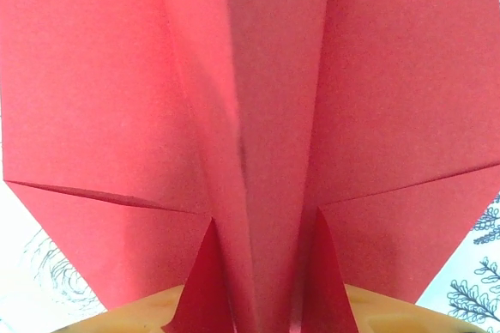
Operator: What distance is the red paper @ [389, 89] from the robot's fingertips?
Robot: 0.065 meters, roughly.
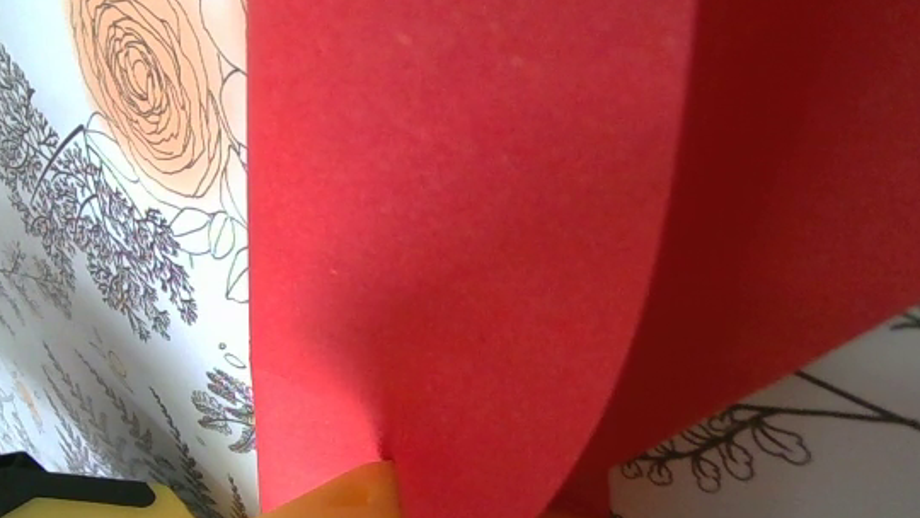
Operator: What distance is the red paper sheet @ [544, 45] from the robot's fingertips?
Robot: 0.068 meters, roughly.
